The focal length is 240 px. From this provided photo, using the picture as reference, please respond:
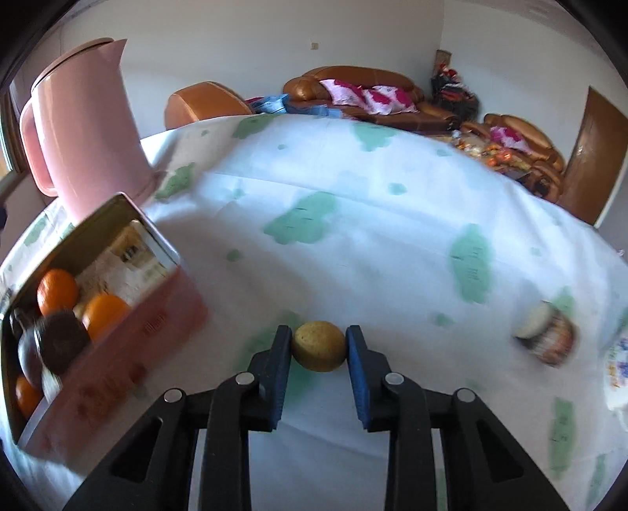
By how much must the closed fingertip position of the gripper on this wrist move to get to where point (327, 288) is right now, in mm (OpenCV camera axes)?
(6, -25, 27)

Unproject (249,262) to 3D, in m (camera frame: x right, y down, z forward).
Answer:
(-0.049, -0.006, 0.170)

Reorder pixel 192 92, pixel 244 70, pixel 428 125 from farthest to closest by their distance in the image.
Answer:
1. pixel 428 125
2. pixel 244 70
3. pixel 192 92

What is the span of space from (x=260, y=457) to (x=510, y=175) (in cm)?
191.3

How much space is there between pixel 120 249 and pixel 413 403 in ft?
0.823

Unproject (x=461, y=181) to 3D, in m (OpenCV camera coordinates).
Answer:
(0.125, -0.078, 0.170)

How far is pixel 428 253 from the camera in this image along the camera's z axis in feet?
0.575

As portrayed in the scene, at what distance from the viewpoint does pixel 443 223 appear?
0.180 m

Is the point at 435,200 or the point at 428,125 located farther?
the point at 428,125

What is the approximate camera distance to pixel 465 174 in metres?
0.170

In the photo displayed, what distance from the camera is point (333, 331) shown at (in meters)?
0.110

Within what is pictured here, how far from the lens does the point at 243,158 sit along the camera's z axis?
223 millimetres

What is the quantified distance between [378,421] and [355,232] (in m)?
0.146

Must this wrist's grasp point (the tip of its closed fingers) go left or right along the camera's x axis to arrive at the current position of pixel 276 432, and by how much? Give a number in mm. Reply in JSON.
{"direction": "left", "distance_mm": 21}

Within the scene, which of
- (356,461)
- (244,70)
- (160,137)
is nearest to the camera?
(356,461)

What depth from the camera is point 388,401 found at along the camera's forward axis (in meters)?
0.069

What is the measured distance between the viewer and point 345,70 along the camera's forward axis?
1.933 meters

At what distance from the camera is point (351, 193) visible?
0.654ft

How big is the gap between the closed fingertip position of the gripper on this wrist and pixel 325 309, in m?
0.022

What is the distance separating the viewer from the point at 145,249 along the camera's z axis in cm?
17.0

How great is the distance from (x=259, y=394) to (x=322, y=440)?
0.170ft

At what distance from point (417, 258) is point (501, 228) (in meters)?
0.088

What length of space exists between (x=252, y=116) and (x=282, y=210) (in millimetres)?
141

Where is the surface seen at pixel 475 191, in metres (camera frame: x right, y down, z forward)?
(0.137, -0.069, 0.167)

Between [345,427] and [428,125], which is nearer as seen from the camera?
[345,427]

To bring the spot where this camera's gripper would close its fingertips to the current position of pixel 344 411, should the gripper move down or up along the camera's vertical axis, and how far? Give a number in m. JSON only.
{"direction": "down", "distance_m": 0.034}
